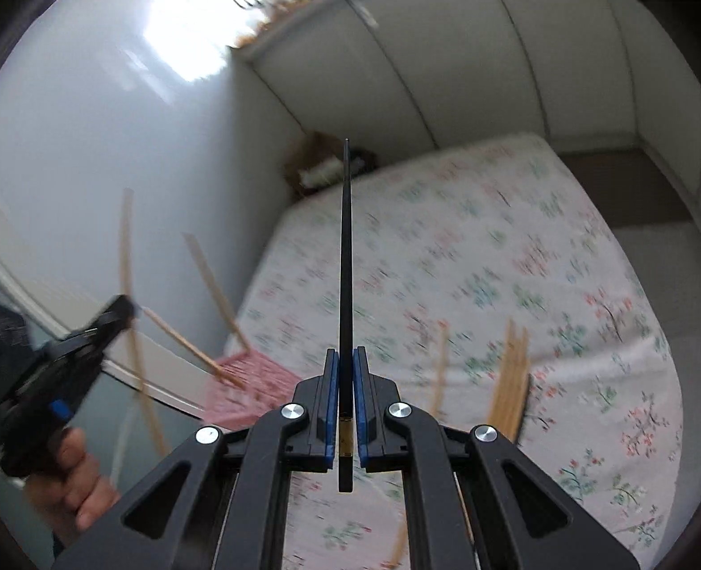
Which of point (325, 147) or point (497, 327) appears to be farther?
point (325, 147)

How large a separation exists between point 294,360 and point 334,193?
1.188 ft

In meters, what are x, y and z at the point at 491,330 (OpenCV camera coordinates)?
(0.133, 0.042, 0.235)

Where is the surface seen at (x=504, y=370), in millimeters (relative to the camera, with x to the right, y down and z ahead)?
(135, 73, 205)

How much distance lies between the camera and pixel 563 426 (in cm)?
14.5

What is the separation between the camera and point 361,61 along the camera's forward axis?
24.17 inches

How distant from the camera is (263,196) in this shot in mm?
706

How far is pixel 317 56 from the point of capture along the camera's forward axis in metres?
0.617

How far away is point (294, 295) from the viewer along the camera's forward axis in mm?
422

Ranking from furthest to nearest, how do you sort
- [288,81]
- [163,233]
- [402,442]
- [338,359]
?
1. [288,81]
2. [163,233]
3. [338,359]
4. [402,442]

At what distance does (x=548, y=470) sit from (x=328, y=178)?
0.697 m

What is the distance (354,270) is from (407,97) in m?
0.647

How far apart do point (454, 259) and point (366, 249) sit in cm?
13.7

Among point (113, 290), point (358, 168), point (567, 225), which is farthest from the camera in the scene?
point (358, 168)

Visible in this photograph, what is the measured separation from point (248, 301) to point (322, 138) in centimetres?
54.2

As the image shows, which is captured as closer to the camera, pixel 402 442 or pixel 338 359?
pixel 402 442

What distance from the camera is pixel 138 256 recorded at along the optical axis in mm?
413

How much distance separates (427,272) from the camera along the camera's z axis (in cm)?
31.7

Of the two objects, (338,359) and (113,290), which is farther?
(113,290)

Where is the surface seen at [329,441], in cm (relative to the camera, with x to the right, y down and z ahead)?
(-0.6, 4.3, 6.7)

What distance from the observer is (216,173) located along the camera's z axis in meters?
0.581

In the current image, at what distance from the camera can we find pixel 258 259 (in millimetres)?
675

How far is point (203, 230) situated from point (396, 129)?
0.660 metres
